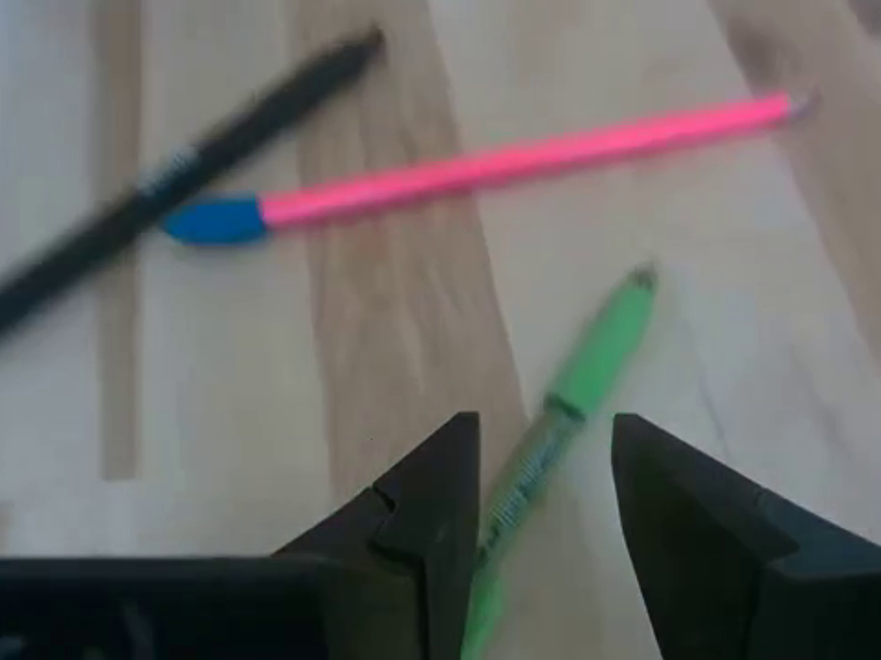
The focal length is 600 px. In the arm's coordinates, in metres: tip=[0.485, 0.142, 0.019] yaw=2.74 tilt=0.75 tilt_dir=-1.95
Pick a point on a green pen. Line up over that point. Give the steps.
Green pen: pixel (568, 413)
Spot straight below the gripper: (541, 461)
Error right in the picture ≈ 0.006 m
Error up in the picture ≈ 0.010 m
Picture right, in the arm's axes = (cos(yaw), sin(yaw)) = (cos(2.74), sin(2.74)) = (-0.920, 0.391)
Picture up, in the arm's axes = (-sin(yaw), cos(yaw)) = (-0.391, -0.920)
Move = error right · picture right + error up · picture up = 0.006 · (-0.920, 0.391) + 0.010 · (-0.391, -0.920) = (-0.009, -0.007) m
Goal = tip + move = (0.485, 0.142) + (-0.009, -0.007) = (0.476, 0.135) m
Length of the move = √((-0.009)² + (-0.007)²) = 0.011 m
Lined up to begin with (within 0.02 m)? 0.011 < 0.02, so yes
